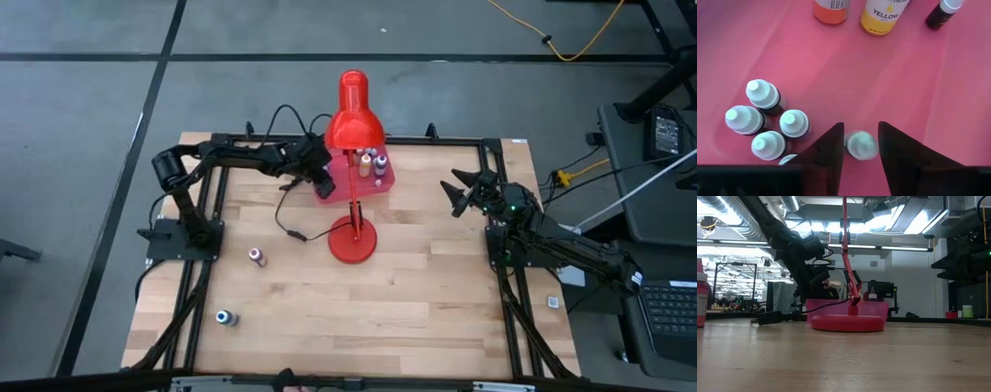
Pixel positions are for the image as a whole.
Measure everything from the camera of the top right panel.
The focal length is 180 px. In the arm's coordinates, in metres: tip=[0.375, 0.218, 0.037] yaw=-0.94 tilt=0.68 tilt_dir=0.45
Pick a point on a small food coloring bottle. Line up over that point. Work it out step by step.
Small food coloring bottle: pixel (861, 146)
Spot straight below the gripper: (861, 131)
Error right in the image ~ 0.001 m
Error up in the image ~ -0.009 m
Image right, in the arm's axes = (cos(yaw), sin(yaw)) = (cos(-0.94), sin(-0.94)) = (0.590, -0.808)
Image up, in the arm's axes = (-sin(yaw), cos(yaw)) = (0.808, 0.590)
Move = error right * image right + error up * image up = 0.001 * (0.590, -0.808) + (-0.009) * (0.808, 0.590) = (-0.007, -0.006) m
New position = tip + move = (0.375, 0.218) + (-0.007, -0.006) = (0.368, 0.212) m
Distance to move = sqrt((-0.007)**2 + (-0.006)**2) = 0.009 m
Lined up to begin with (within 0.02 m)? 0.009 < 0.02, so yes
